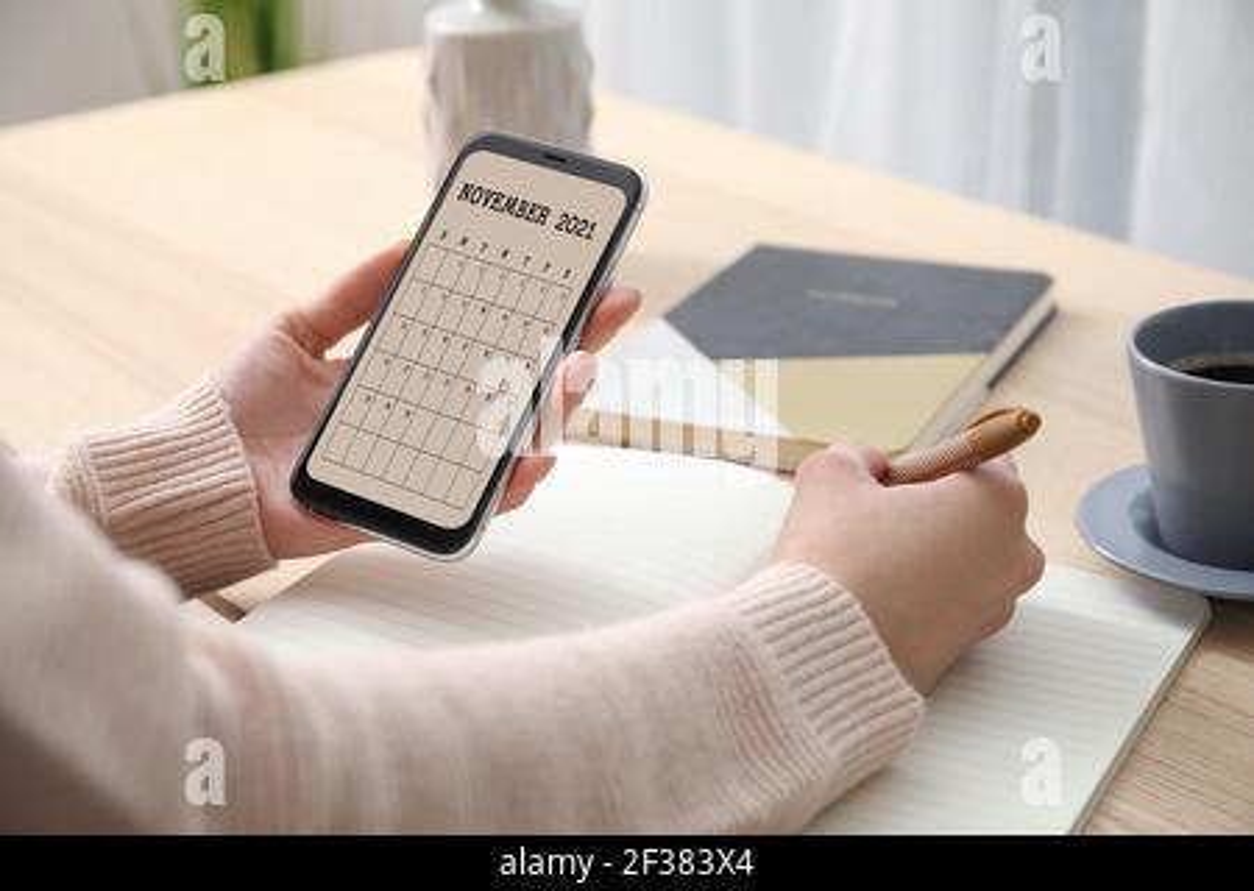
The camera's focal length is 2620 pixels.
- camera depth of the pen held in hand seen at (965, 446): 34in.
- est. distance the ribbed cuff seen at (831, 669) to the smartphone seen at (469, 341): 8in.
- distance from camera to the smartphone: 36in.
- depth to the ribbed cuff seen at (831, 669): 32in.
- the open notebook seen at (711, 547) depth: 36in.
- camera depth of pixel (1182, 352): 36in.
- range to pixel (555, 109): 48in.
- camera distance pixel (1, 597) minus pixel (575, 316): -9in.
